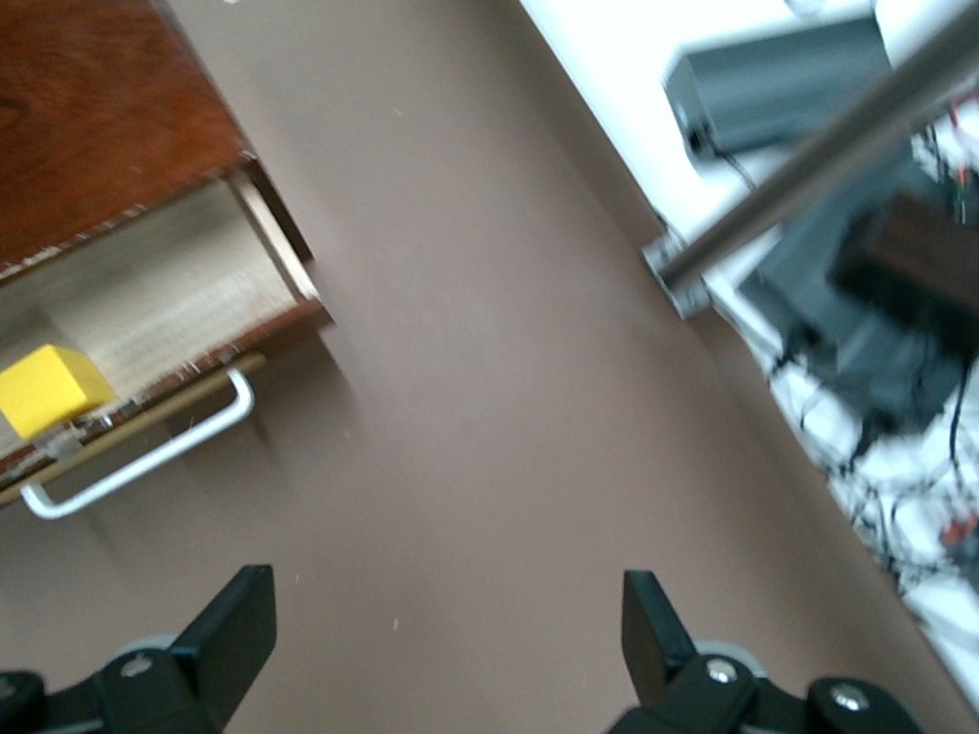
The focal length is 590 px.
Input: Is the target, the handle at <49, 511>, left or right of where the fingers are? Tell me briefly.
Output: Measured against the claw, the handle at <49, 511> lies left.
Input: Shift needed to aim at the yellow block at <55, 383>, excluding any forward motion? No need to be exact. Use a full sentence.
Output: In the plane perpendicular to the gripper's axis, the tool must move to align with the yellow block at <55, 383> by 0.29 m left and 0.02 m up.
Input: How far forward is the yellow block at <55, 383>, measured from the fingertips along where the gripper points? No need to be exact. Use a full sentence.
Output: The remaining forward travel before the fingers are even with the yellow block at <55, 383> is 0.25 m.
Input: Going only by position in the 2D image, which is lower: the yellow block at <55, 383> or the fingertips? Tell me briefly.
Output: In the 2D image, the fingertips appear lower than the yellow block at <55, 383>.
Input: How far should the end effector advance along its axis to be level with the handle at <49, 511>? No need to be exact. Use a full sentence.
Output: The approach-axis offset between the TCP and the handle at <49, 511> is 0.25 m.
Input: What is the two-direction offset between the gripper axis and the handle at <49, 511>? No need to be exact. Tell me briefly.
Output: The gripper should go 0.30 m left and 0.07 m down.
